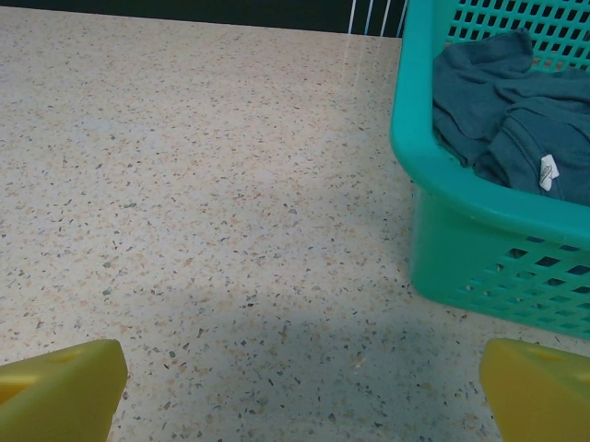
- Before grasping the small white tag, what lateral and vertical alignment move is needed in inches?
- right by 5.9 in, up by 0.2 in
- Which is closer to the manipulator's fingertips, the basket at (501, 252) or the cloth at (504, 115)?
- the basket
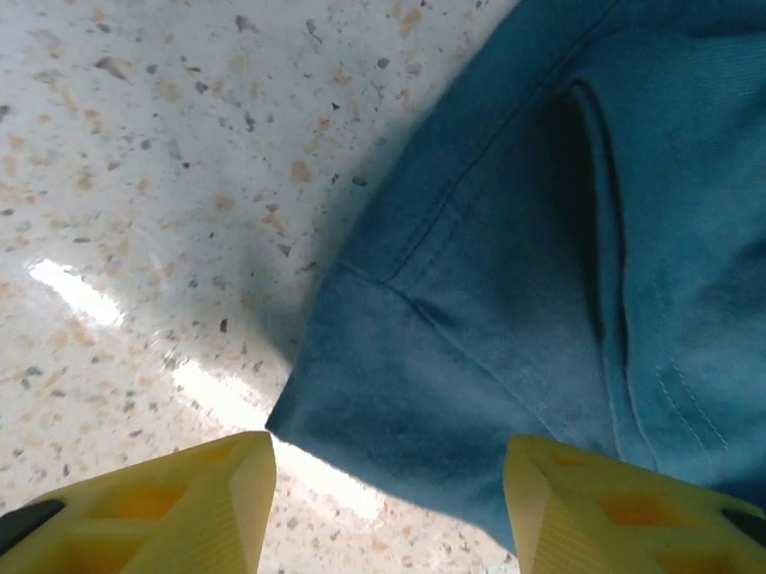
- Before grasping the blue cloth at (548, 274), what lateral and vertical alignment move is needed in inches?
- right by 1.5 in, up by 1.0 in
